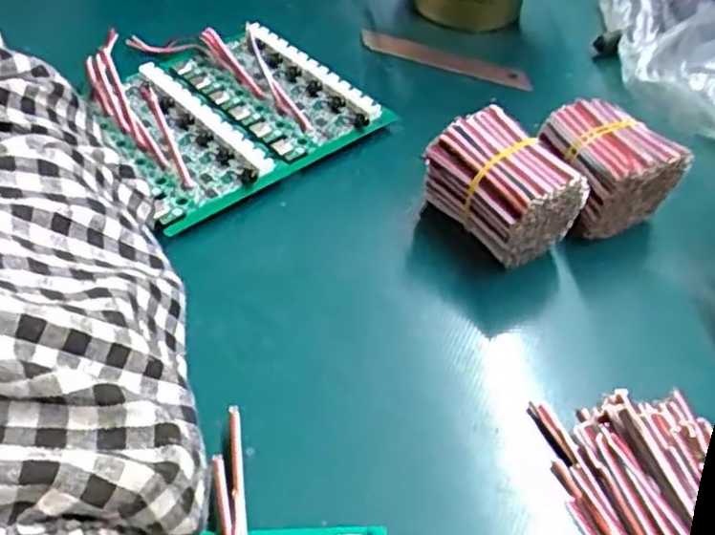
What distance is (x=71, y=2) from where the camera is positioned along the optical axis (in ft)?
1.635

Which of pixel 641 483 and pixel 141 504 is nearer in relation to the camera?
pixel 141 504

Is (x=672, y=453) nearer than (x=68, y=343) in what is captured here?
No

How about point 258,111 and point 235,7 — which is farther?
point 235,7

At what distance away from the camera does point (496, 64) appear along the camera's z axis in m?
0.392

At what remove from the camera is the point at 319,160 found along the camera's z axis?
1.062ft

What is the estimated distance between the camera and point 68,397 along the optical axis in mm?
163

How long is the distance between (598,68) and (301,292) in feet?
0.712

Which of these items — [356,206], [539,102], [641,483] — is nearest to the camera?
[641,483]

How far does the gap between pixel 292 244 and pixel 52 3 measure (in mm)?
324

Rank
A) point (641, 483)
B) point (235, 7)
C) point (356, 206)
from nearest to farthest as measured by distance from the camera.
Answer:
point (641, 483)
point (356, 206)
point (235, 7)

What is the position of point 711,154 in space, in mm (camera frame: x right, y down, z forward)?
(158, -50, 326)

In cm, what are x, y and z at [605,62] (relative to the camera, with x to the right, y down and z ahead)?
(13.2, -10.9, 38.9)

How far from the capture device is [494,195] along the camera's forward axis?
26.8 centimetres

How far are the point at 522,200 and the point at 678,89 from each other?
9.9cm

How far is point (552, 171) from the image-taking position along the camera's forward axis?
0.866 ft

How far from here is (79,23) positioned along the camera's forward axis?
0.511 meters

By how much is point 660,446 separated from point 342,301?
120 millimetres

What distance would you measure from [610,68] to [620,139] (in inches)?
4.73

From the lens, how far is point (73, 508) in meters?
0.147

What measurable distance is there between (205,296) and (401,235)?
84 mm

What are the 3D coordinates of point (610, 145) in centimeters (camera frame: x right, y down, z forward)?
(9.9, -4.8, 28.6)

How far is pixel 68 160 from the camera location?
23.2cm
